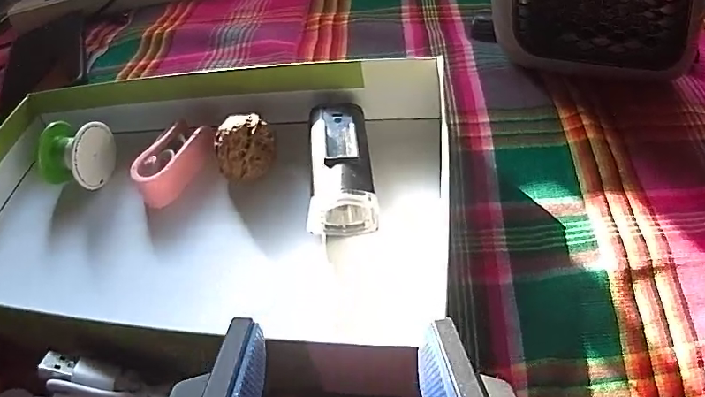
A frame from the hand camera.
Prompt: Not the length, the width: how wide is the walnut at pixel (244, 144)?
Response: Roughly 2.8 cm

Prompt: In this picture, how far from the camera is the walnut at pixel (244, 144)?
Response: Roughly 23.5 cm

